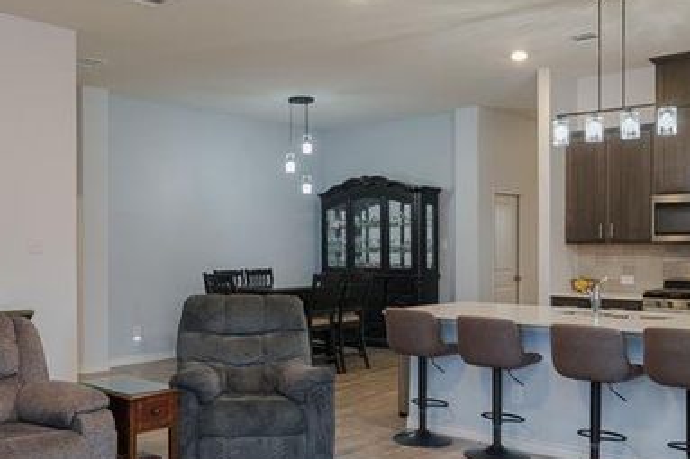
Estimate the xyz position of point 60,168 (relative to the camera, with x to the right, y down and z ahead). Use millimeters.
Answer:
(-2112, -451, 5455)

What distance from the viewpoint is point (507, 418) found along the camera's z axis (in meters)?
4.92

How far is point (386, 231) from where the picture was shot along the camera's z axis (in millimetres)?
9545

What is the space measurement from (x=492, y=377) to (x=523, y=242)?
5094mm

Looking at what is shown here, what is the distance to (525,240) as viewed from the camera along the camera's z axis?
9.84 meters

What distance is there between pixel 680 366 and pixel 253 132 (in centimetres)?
659

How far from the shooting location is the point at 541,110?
6.94 m

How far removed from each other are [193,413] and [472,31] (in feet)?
11.5

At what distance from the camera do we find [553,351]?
4.46 m

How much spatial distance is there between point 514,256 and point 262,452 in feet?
20.3

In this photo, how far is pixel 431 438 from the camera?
5114 mm

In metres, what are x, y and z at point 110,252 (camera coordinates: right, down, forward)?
(-2.50, 0.25, 7.86)

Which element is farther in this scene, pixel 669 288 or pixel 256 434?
pixel 669 288

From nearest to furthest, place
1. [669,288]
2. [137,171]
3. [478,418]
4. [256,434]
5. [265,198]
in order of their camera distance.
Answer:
[256,434]
[478,418]
[669,288]
[137,171]
[265,198]

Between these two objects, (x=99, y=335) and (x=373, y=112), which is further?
(x=373, y=112)

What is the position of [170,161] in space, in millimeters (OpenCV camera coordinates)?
(-2012, -777, 8535)

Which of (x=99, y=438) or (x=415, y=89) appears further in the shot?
(x=415, y=89)

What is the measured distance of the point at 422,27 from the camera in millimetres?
5723

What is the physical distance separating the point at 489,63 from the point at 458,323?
292cm

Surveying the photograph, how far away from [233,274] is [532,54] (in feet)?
13.3

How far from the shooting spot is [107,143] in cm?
765

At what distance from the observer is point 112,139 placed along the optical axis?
790 cm

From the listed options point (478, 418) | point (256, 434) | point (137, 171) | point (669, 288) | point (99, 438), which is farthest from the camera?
point (137, 171)
